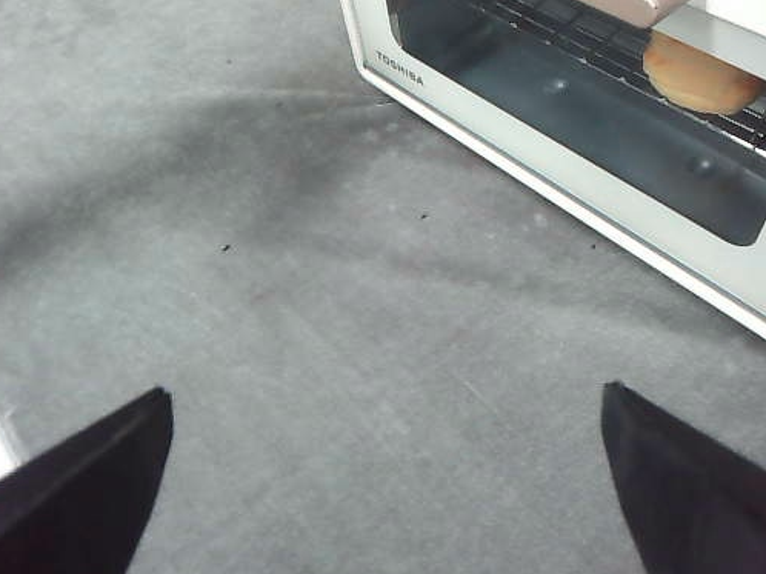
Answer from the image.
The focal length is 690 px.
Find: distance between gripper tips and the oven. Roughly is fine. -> 242 millimeters
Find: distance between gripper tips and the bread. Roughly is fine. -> 233 millimeters
